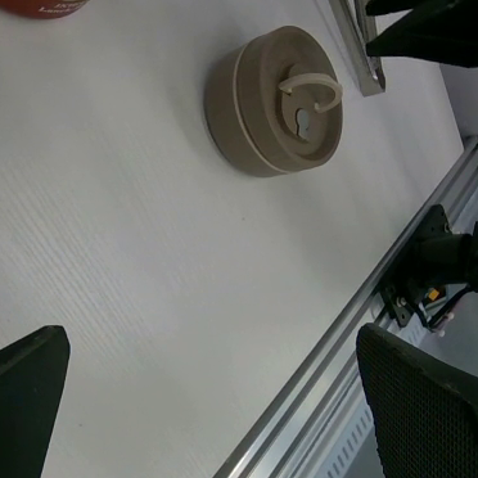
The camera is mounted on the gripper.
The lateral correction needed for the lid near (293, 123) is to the right.
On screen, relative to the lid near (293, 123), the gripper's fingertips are lower.
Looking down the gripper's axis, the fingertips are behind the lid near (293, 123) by 27.1 centimeters.
